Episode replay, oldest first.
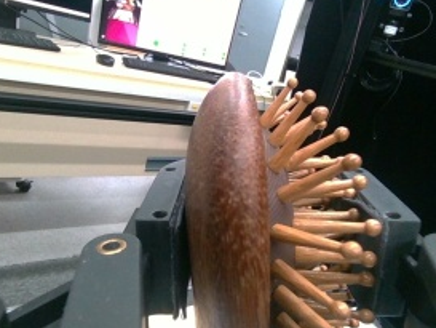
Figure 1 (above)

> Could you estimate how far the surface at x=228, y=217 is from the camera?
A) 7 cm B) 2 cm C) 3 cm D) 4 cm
A
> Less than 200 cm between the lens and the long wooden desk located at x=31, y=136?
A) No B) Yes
B
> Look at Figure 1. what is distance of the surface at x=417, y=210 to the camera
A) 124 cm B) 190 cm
A
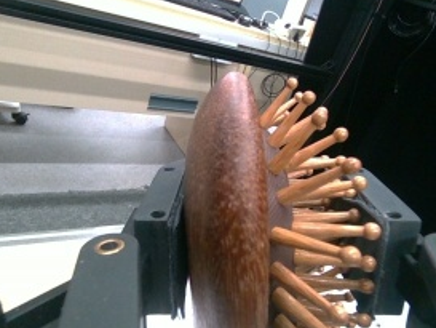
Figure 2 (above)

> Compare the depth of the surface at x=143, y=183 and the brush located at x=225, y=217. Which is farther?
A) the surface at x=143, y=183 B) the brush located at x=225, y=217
A
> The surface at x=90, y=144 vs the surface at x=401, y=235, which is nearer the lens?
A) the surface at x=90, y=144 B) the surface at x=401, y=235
B
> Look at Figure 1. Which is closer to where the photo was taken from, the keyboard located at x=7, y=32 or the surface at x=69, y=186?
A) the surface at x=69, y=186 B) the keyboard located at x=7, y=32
B
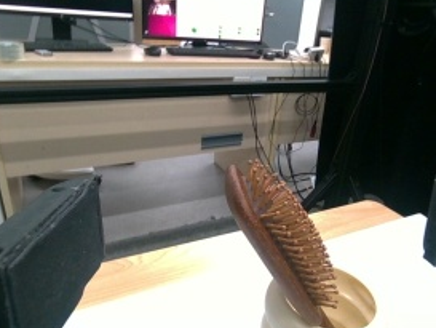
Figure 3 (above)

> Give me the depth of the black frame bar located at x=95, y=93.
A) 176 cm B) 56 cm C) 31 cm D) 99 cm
D
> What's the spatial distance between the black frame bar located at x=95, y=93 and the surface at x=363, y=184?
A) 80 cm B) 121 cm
B
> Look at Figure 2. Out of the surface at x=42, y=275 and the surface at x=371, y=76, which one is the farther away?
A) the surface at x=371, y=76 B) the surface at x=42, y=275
A
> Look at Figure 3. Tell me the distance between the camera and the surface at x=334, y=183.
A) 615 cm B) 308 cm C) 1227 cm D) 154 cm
D
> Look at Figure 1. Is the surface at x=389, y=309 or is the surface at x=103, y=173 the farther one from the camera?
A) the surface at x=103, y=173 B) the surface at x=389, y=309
A
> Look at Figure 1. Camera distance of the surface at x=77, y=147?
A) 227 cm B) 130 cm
B
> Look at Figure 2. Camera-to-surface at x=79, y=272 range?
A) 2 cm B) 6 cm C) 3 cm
B
